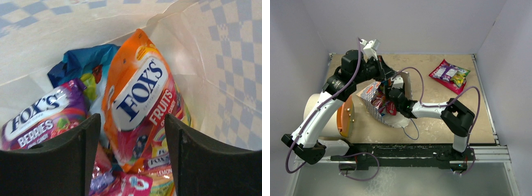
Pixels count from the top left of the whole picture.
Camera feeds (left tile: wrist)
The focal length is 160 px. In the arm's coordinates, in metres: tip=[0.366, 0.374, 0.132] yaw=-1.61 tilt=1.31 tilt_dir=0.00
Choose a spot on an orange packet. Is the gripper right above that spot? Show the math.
Orange packet: at (135, 90)
Going straight down, the gripper lands at: (132, 117)
Gap right in the picture: about 0.004 m
Gap up in the picture: about 0.025 m
Picture right, in the arm's axes = (cos(yaw), sin(yaw)) = (cos(-1.61), sin(-1.61)) = (-0.039, -0.999)
Picture up, in the arm's axes = (-sin(yaw), cos(yaw)) = (0.999, -0.039)
Move = gap right * picture right + gap up * picture up = 0.004 * (-0.039, -0.999) + 0.025 * (0.999, -0.039) = (0.025, -0.005) m
Goal = tip + move = (0.366, 0.374) + (0.025, -0.005) = (0.391, 0.369) m
Distance to move = sqrt(0.025^2 + (-0.005)^2) = 0.025 m
Lined up (within 0.02 m)? 0.025 >= 0.02, so no
